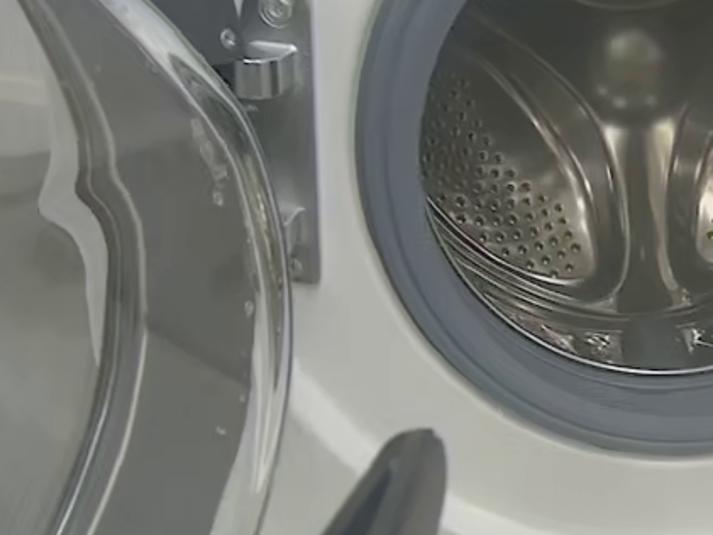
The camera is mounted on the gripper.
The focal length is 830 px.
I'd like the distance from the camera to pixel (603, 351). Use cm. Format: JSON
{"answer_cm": 48.0}
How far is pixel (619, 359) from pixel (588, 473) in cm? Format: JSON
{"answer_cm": 6.8}
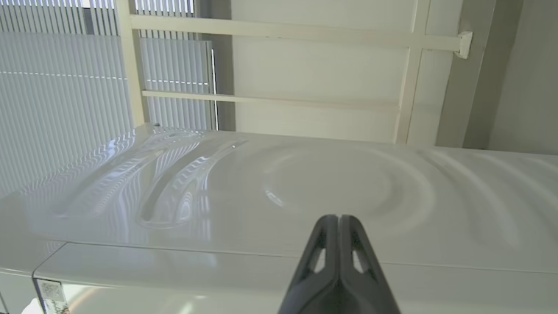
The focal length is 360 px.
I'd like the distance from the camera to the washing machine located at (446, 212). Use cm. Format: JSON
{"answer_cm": 38.8}
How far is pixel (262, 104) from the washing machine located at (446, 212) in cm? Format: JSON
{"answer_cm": 73.2}
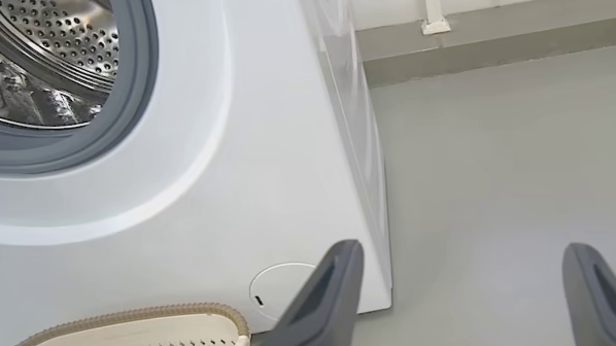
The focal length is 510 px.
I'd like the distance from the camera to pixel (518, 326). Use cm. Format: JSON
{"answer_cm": 57.3}
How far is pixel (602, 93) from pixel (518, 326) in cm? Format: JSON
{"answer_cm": 63.0}
